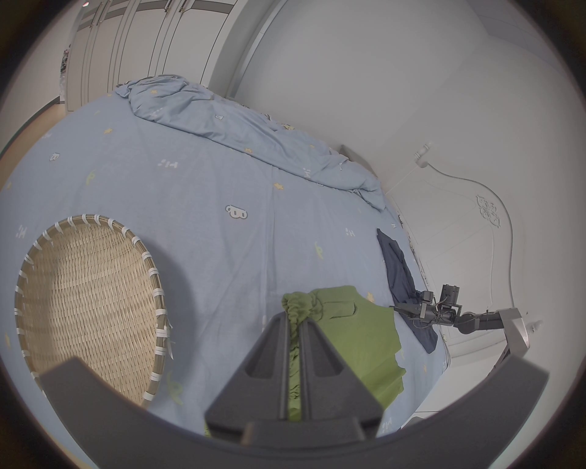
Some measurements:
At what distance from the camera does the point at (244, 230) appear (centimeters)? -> Roughly 34 centimeters from the viewpoint.
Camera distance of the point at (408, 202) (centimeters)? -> I'd estimate 102 centimeters.
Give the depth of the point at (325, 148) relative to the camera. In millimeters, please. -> Somewhere near 783 millimeters.
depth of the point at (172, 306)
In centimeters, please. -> I'd say 19 centimeters.
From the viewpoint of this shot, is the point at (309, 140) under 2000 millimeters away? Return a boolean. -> True
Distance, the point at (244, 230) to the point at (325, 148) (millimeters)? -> ~698 millimeters
